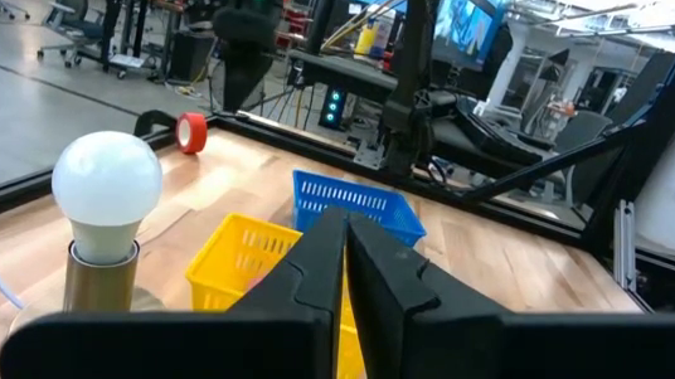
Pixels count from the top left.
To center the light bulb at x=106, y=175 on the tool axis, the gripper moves 11.3 cm to the left and 2.5 cm down.
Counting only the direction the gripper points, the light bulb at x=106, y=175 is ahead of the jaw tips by 9.6 cm.
